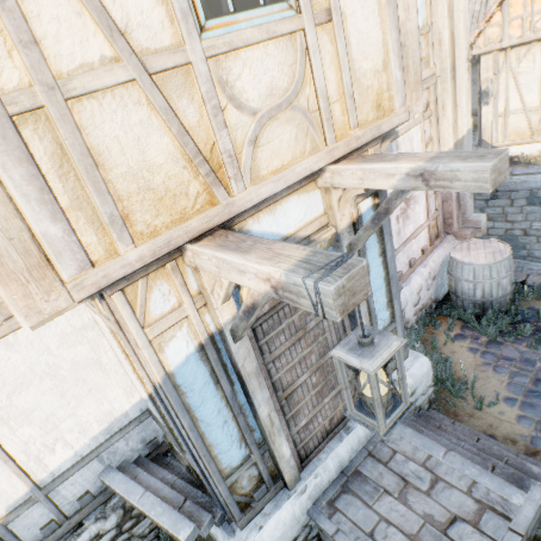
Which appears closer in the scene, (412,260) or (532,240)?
(412,260)

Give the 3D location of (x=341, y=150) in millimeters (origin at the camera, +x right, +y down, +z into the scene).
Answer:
(592, -1009, 3286)

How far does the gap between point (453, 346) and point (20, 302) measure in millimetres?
6415

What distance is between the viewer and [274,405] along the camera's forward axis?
11.9 feet

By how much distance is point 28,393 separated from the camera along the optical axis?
3.68 meters

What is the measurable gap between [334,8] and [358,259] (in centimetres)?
224

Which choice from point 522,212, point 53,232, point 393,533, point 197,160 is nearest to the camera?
point 53,232

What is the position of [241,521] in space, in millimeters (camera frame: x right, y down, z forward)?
(-295, 2488, 3699)

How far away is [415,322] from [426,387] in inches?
76.9

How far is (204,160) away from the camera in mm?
2499

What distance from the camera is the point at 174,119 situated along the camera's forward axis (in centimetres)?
232

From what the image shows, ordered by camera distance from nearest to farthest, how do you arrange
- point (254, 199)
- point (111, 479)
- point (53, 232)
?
point (53, 232), point (254, 199), point (111, 479)

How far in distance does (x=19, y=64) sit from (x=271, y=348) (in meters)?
2.68

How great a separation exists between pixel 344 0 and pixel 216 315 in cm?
264

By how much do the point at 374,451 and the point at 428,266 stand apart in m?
3.85

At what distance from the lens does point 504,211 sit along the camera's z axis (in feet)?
40.1

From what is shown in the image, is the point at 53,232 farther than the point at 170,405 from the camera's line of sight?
No

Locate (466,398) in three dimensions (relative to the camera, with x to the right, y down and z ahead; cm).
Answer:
(281, 185, 558)

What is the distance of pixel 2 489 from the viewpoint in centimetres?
370

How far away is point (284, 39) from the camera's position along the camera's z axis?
276 cm

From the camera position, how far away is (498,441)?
4.92m

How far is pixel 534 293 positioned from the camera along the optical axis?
22.8ft
